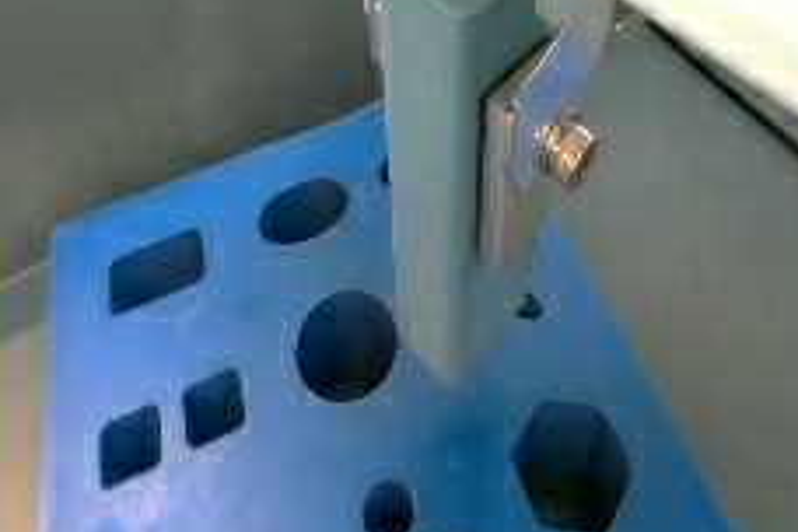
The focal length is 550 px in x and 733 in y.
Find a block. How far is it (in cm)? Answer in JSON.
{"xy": [264, 516], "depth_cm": 19.5}
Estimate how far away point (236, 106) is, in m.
0.343
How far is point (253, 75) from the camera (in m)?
0.341
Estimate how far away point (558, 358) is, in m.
0.222
